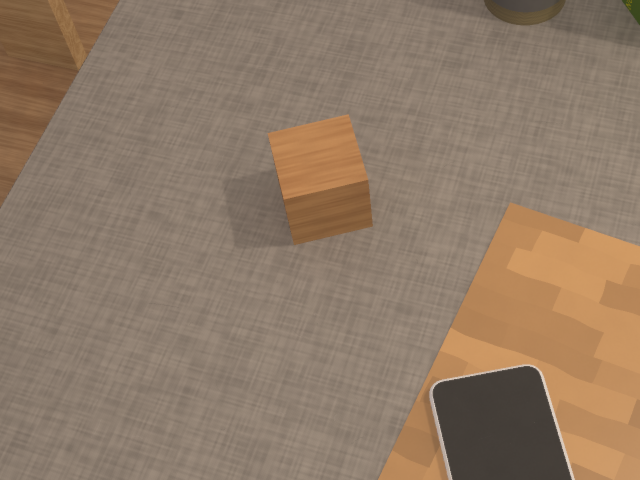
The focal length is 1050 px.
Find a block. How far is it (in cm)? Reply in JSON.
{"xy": [321, 179], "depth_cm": 71.2}
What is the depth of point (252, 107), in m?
0.828
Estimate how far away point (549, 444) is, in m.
0.648
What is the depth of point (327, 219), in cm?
73.8
